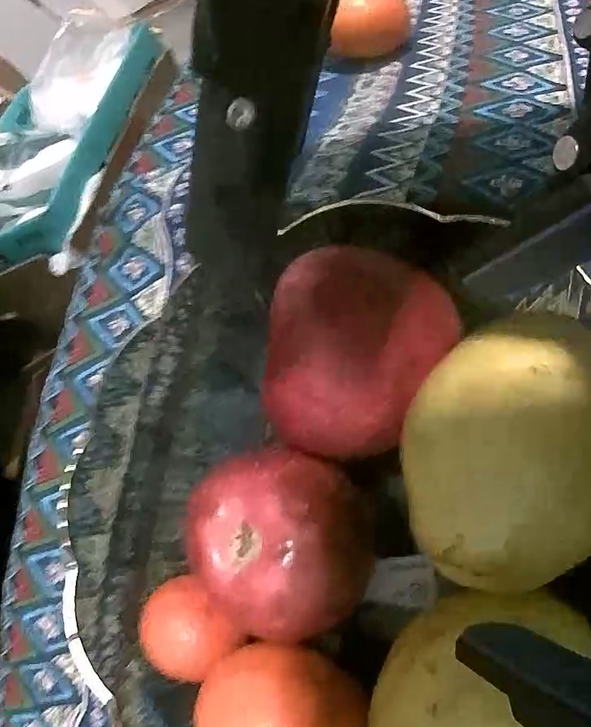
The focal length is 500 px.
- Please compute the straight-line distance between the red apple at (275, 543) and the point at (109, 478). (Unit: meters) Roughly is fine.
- 0.11 meters.
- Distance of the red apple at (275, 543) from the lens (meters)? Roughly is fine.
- 0.14 meters.
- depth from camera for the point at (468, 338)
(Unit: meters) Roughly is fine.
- 0.12 meters.
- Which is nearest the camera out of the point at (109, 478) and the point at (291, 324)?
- The point at (291, 324).
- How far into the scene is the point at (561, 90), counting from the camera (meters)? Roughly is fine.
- 0.21 meters.
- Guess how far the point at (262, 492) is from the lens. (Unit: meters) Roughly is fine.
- 0.15 meters.
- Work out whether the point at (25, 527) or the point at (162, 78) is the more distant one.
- The point at (162, 78).
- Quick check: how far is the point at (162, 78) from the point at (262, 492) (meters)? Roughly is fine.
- 0.60 meters.
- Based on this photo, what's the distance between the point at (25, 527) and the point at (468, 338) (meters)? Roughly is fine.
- 0.26 meters.
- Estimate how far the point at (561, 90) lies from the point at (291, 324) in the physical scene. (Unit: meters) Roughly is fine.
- 0.21 meters.
